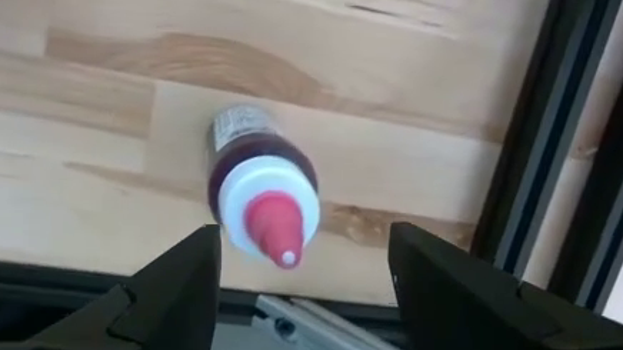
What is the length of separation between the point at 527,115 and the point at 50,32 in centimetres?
22.9

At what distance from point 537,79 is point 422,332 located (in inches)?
7.42

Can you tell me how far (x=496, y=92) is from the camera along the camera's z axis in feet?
0.807

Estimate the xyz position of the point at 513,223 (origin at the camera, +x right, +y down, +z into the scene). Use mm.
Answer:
(103, 25, 248)

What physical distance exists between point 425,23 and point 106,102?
154 mm

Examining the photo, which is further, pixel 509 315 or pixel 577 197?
pixel 577 197

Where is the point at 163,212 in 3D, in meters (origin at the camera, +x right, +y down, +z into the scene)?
(-0.073, 0.018, 0.225)

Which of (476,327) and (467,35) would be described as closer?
(476,327)

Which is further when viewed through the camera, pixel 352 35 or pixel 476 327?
pixel 352 35

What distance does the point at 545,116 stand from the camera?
0.232 m

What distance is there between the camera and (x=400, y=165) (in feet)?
0.811

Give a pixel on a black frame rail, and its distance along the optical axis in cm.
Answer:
[560,130], 23.6 cm

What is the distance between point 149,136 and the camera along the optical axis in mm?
213

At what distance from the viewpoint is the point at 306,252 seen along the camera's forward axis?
25.0cm

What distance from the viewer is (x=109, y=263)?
22.2cm

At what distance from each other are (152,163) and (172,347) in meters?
0.163

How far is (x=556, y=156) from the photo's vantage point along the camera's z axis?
9.41 inches

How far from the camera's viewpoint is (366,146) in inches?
9.44
